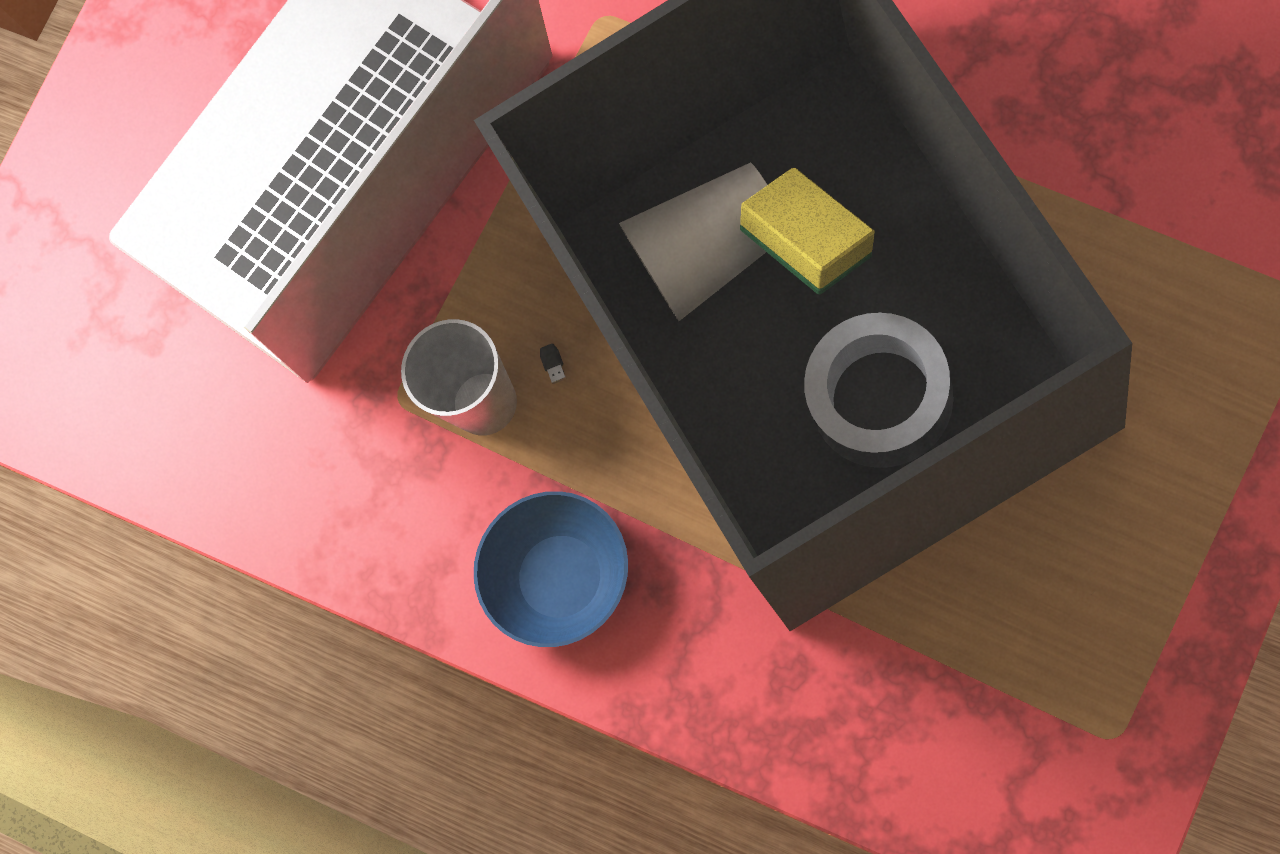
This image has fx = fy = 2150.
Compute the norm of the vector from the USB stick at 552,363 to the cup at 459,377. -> Approximately 0.08 metres
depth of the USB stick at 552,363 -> Approximately 1.74 metres
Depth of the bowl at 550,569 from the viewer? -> Approximately 1.70 metres
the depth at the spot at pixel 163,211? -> Approximately 1.84 metres
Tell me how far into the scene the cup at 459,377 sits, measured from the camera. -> Approximately 1.74 metres
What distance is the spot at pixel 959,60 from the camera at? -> Approximately 1.75 metres
